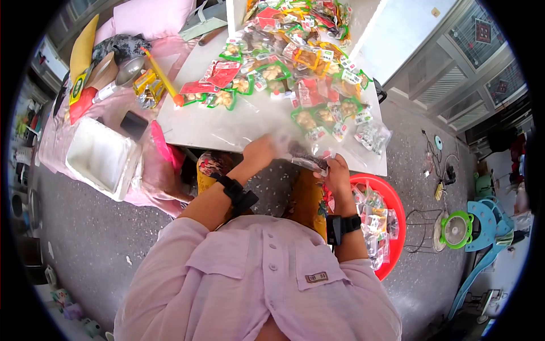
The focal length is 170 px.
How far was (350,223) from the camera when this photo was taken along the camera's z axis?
13.97 inches

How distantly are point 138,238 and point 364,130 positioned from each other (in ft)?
4.25

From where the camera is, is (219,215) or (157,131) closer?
(219,215)

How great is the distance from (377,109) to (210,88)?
60.3 cm

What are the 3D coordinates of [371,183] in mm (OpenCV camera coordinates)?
(539, 68, 843)

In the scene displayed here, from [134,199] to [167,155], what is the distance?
0.735 feet

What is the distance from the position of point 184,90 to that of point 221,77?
13.2cm

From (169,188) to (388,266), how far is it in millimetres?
1181

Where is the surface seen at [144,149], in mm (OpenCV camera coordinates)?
(-450, -76, 485)

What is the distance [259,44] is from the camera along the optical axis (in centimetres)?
51.2

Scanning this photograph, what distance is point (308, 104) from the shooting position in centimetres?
48.6

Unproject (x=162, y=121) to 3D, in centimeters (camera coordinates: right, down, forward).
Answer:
(-36.3, -16.2, 46.8)

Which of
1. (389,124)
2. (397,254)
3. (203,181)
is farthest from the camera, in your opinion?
(389,124)

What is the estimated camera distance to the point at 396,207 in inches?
31.37

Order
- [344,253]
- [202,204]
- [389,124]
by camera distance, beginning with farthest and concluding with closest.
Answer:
[389,124]
[344,253]
[202,204]

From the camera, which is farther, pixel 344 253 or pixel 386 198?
pixel 386 198

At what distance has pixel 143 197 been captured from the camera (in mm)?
469

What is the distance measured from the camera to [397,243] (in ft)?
2.49

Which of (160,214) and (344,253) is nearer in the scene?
(344,253)

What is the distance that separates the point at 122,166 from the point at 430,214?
2067 mm

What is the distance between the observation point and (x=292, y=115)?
492mm

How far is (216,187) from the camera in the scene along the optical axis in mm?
336

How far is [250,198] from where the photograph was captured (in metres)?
0.39
